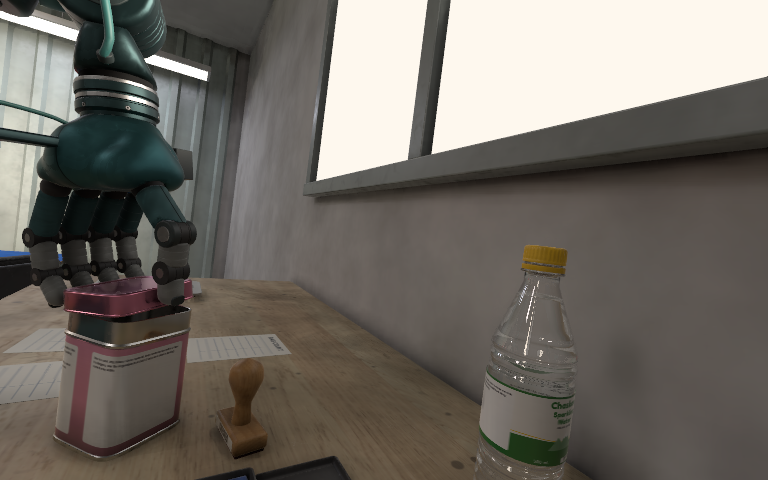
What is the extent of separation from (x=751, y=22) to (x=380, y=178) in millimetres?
510

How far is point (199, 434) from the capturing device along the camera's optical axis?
321 mm

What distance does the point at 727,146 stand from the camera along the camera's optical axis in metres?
0.26

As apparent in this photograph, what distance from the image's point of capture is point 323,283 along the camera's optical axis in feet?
3.25

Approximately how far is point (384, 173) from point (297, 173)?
0.78m

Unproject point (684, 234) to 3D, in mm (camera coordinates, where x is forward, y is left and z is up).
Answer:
(290, -258, 5)

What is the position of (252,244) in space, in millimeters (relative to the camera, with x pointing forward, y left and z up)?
(2039, 795, -27)

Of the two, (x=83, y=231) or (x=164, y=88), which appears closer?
(x=83, y=231)

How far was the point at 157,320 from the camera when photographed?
0.975ft

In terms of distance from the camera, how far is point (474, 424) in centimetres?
40.2

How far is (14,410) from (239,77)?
3.32m

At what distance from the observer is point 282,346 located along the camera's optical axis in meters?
0.58

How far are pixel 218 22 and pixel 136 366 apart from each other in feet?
10.31

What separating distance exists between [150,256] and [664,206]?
3.33 meters

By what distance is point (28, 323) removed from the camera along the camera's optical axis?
54.0 centimetres

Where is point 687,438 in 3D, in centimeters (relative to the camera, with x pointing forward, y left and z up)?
(27.5, -24.7, -16.2)

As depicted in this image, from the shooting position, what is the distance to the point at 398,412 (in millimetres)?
407

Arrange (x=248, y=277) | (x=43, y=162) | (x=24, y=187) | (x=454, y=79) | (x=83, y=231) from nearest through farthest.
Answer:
(x=43, y=162), (x=83, y=231), (x=454, y=79), (x=248, y=277), (x=24, y=187)

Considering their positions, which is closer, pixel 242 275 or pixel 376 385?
pixel 376 385

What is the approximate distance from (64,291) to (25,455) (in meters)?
0.13

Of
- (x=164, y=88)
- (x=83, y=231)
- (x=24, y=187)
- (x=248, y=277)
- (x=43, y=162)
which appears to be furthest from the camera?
(x=164, y=88)

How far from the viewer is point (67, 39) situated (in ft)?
8.07

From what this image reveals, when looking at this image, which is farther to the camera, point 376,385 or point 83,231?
point 376,385
